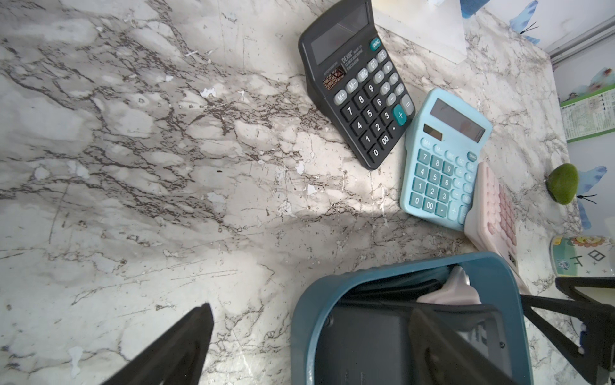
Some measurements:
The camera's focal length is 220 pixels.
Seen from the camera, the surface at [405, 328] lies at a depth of 142 mm.
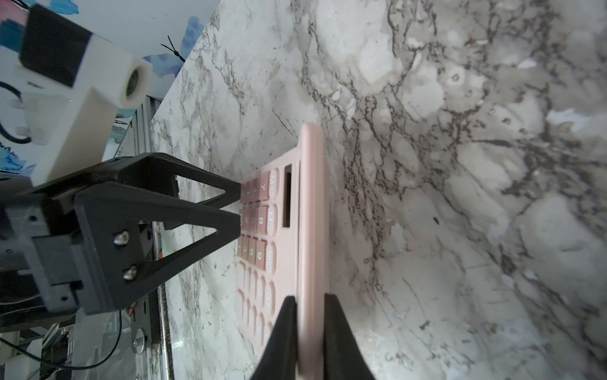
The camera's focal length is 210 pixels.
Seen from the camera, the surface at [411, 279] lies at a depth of 119 mm.
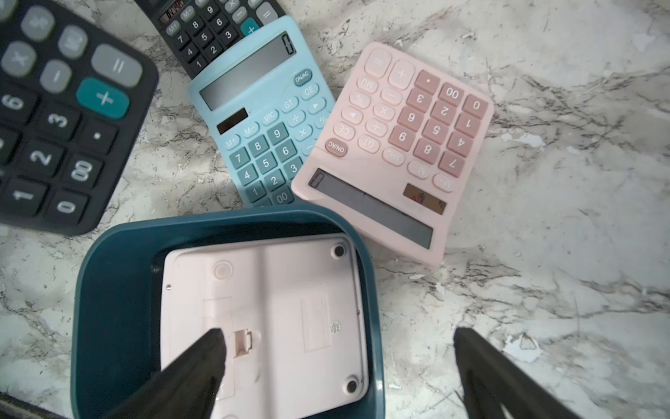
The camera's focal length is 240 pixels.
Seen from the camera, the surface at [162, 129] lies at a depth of 276 mm.
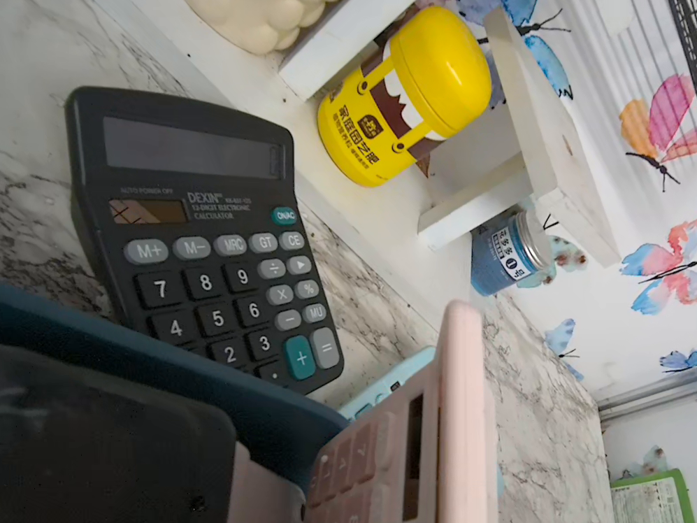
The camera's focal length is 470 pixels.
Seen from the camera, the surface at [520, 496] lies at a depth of 414 mm.
